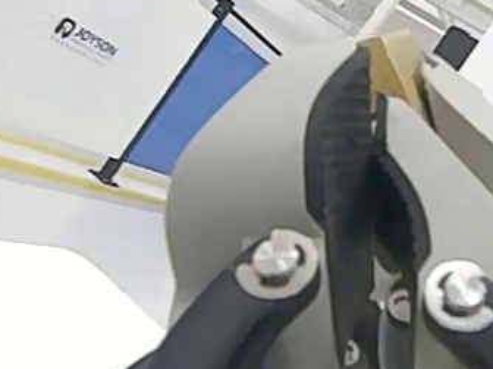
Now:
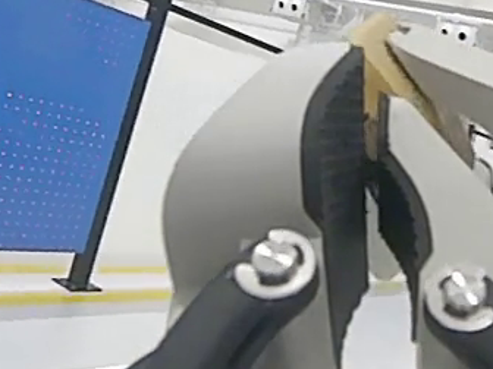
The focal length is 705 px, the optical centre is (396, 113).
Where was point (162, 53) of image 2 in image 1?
out of view
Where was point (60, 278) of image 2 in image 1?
out of view
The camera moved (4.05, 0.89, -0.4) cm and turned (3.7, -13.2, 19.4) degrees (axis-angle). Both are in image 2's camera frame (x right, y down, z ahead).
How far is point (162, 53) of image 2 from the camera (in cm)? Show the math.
Match in image 1: out of view, so can't triangulate
Depth ≈ 245.4 cm
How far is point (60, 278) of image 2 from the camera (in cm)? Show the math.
Match in image 1: out of view, so can't triangulate
Depth ≈ 241.6 cm
